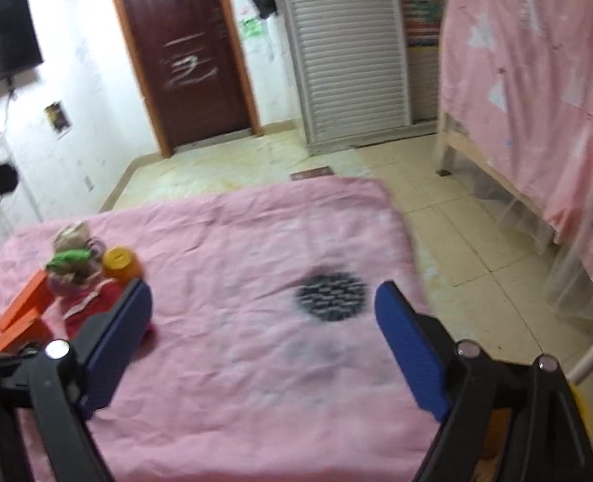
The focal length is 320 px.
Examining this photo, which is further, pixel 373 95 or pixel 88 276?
pixel 373 95

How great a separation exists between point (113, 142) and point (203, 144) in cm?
79.0

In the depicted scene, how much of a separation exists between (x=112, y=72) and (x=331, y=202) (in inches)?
102.17

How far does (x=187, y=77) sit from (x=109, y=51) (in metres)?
0.72

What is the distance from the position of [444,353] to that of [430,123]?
238.8cm

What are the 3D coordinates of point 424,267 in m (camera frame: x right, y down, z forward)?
(0.524, 0.115, 1.213)

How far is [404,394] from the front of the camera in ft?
0.54

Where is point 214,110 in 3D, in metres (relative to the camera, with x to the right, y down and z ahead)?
(-0.678, -1.096, 2.430)

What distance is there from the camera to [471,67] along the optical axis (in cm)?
111.9

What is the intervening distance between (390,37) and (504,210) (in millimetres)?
1276

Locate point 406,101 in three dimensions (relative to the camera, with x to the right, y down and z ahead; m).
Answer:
(0.794, -0.945, 1.952)

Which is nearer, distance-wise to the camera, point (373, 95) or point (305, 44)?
point (305, 44)

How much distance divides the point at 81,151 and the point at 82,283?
194.9cm

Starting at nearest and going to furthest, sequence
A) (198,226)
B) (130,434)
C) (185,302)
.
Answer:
(130,434)
(185,302)
(198,226)

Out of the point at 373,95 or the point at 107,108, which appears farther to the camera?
the point at 107,108

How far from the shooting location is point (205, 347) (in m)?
0.21

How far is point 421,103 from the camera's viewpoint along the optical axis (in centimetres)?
200.8

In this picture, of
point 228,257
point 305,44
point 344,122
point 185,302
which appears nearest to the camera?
point 185,302

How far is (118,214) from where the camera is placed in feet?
1.18

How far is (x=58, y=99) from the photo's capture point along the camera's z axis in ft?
4.55

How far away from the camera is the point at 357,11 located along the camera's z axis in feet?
5.02

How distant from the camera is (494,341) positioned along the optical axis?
0.89 metres

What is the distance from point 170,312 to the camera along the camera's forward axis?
0.24 meters
